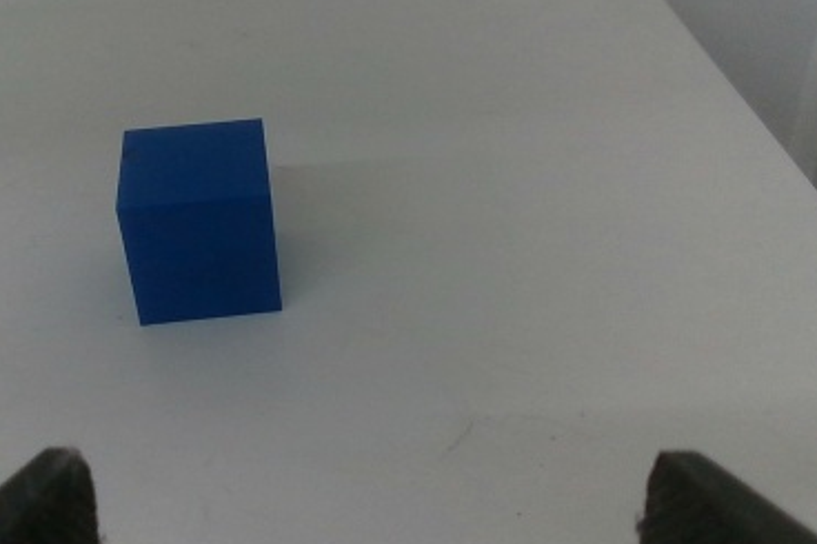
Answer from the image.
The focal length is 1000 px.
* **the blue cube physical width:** 50 millimeters
